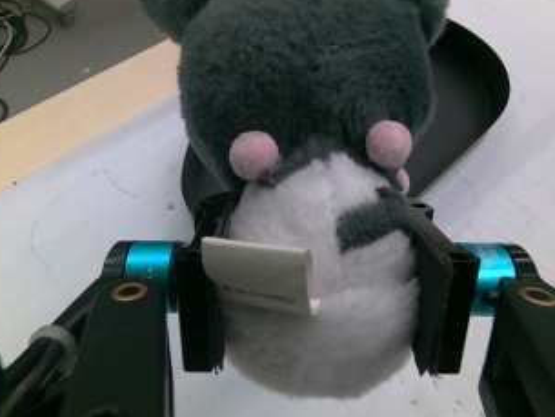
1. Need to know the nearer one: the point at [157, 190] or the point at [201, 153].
The point at [201, 153]
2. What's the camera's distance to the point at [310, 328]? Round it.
About 7 centimeters
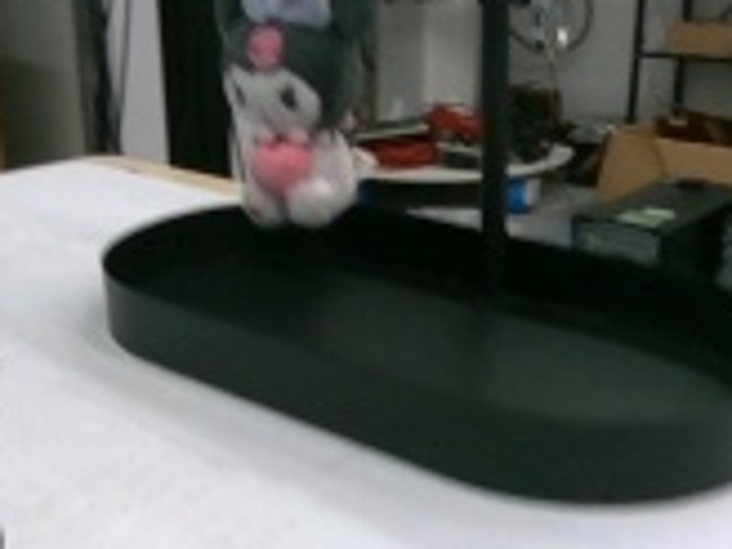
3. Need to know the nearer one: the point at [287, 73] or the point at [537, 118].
The point at [287, 73]
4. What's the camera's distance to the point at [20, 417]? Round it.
About 34 centimeters
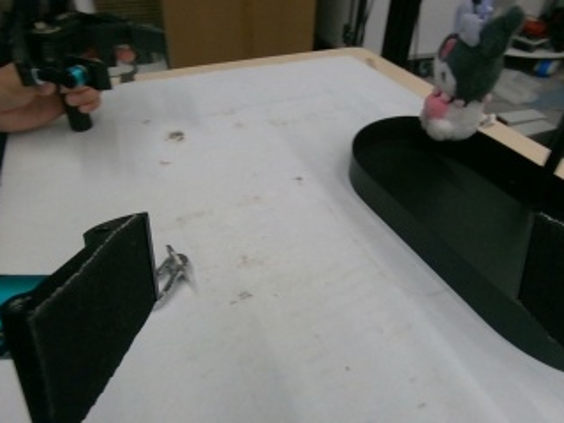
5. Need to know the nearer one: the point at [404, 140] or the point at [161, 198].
The point at [161, 198]
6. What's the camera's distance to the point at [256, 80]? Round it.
About 56 centimeters
